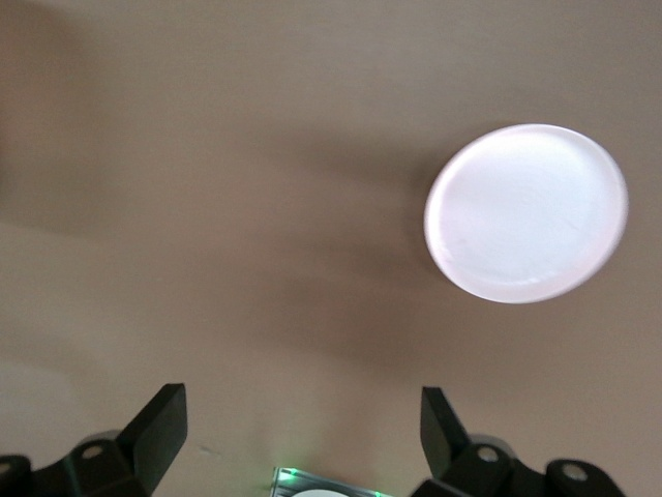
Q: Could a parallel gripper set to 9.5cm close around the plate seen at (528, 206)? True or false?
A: False
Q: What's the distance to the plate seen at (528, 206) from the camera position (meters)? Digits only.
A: 0.407
